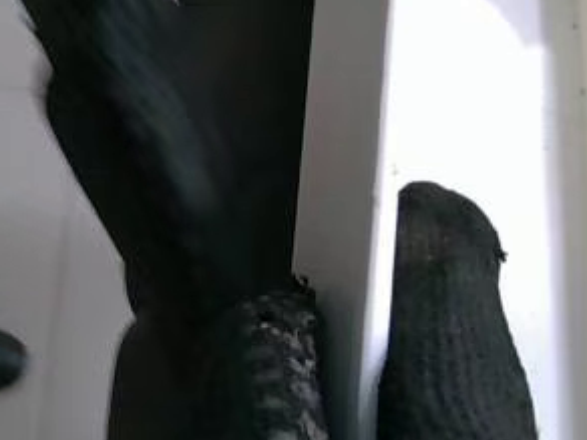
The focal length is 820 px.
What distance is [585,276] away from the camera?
187 mm

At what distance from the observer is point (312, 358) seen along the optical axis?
6.9cm

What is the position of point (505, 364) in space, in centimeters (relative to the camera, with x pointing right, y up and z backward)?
(1.8, -1.2, -6.8)

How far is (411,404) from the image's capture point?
6.4 cm

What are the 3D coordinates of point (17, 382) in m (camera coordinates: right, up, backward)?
(-0.251, -0.148, -0.719)

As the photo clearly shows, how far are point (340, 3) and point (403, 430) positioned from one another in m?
0.055

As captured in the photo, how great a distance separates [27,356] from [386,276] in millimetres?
710

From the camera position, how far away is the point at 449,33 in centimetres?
19.8

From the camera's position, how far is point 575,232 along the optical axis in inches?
7.56

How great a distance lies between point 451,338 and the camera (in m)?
0.068

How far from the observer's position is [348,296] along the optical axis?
74 mm

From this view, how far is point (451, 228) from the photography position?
7.8 centimetres

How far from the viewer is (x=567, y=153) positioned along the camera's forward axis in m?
0.204

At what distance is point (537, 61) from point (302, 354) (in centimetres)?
16.4

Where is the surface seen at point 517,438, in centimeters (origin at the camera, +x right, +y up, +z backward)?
(1.7, -1.7, -6.3)
